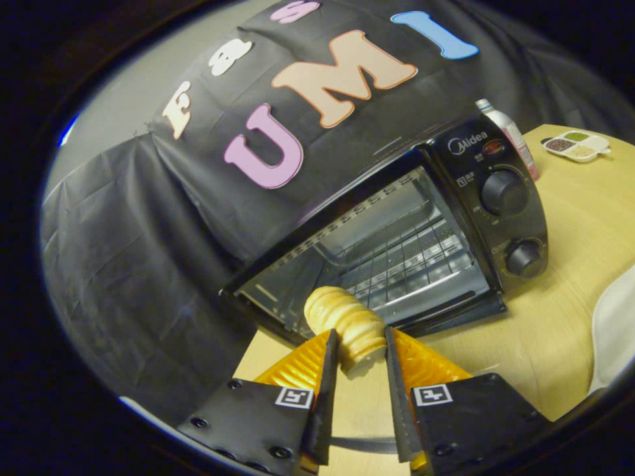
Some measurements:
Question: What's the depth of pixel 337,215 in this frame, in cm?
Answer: around 16.0 cm

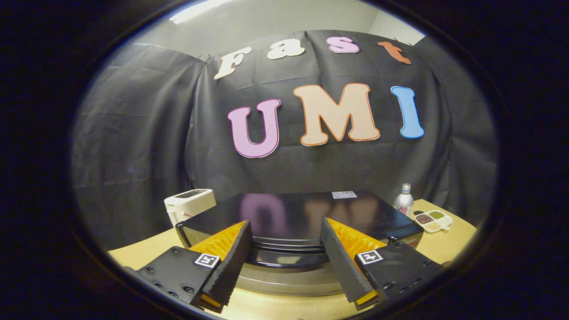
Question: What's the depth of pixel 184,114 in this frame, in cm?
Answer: around 68.7 cm

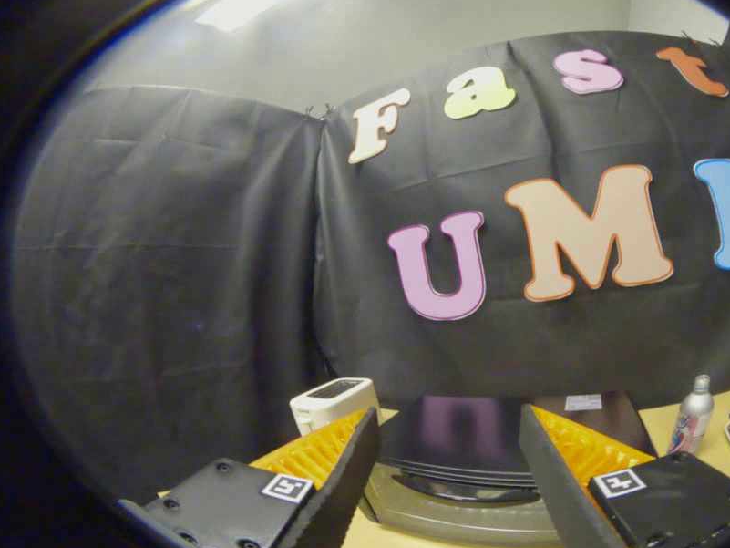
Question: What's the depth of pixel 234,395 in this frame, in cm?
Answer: around 75.0 cm

